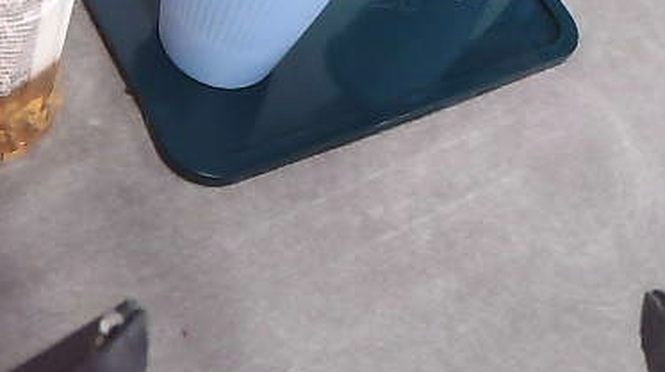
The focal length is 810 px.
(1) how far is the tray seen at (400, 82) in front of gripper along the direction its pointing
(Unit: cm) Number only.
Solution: 29.6
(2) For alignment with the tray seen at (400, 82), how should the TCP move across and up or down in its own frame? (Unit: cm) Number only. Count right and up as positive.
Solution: (0.1, -5.5)
